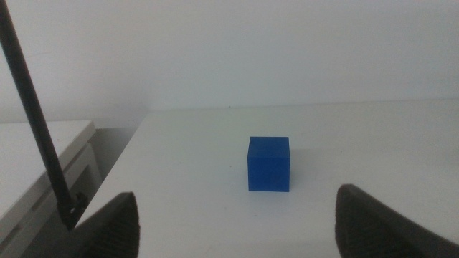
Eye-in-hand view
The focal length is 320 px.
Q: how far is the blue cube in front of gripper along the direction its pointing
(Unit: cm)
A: around 24.8 centimetres
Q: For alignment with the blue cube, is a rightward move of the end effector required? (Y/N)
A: Y
